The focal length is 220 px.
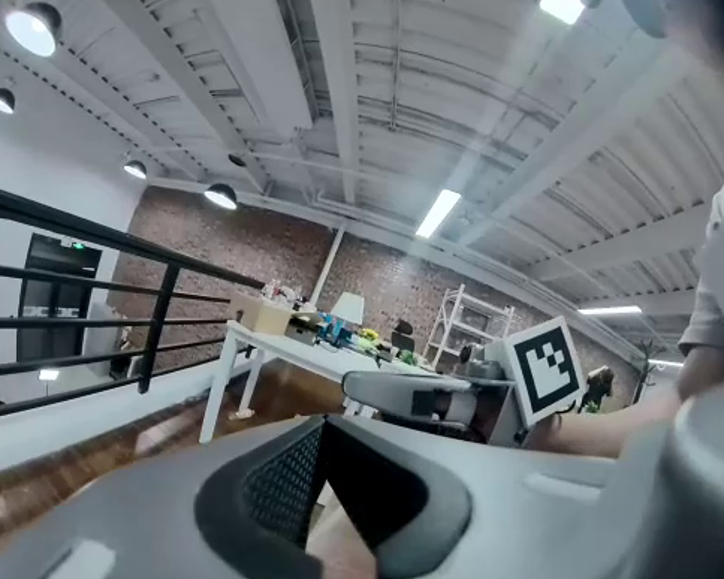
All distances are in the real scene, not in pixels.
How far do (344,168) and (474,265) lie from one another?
290.6cm

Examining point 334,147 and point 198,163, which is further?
point 198,163

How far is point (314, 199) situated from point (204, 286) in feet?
9.374

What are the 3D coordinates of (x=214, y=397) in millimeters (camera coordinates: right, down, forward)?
(-750, 561, 934)

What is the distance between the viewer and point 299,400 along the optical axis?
202.7cm

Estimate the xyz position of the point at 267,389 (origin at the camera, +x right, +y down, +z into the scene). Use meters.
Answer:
(-0.914, 0.993, 1.959)

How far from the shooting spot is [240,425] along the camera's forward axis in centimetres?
122.9

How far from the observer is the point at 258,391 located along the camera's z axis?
182.9 centimetres

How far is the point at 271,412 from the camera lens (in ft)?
5.227

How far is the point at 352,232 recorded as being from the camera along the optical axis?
4.179 metres

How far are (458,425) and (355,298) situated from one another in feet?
4.315

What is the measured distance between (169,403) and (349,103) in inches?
113.01

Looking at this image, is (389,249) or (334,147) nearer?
(334,147)

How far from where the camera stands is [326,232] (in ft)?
13.756

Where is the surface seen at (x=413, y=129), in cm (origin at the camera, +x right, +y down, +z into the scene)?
(60.0, -170.4, 219.6)

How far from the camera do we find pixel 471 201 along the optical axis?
302.4 cm

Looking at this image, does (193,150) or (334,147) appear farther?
(193,150)

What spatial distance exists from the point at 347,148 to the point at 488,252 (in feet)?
10.595

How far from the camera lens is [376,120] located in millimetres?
2212

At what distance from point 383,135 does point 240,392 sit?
3106mm

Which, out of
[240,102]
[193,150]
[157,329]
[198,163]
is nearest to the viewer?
[157,329]

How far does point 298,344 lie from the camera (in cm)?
111.4

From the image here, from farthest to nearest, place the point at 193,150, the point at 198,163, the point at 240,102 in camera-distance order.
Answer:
1. the point at 198,163
2. the point at 193,150
3. the point at 240,102
